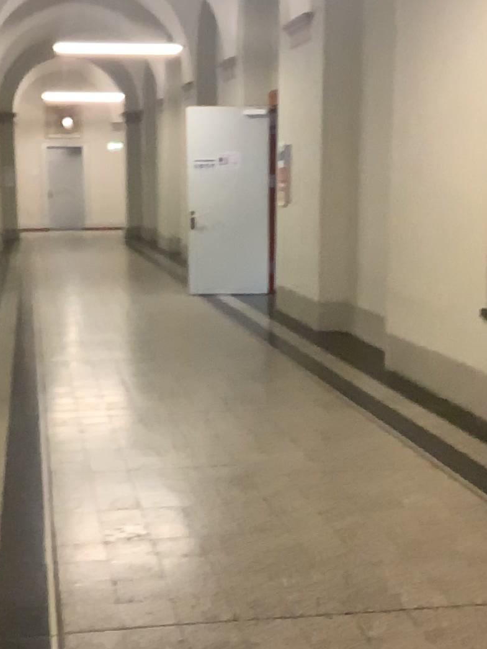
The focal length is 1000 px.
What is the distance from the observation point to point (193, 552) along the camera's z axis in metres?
3.98

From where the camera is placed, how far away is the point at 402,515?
14.6ft

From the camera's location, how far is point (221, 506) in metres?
4.51

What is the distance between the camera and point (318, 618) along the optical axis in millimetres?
3438

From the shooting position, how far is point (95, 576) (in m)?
3.74

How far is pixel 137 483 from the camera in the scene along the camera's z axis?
4.77m
